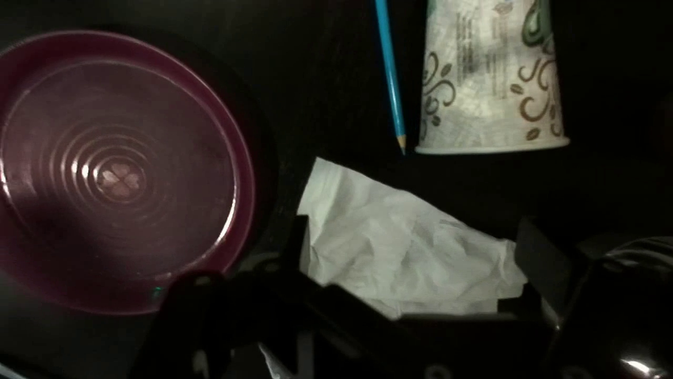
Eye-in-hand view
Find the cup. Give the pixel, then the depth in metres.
(489, 79), 0.208 m
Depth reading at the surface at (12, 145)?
The depth is 0.254 m.
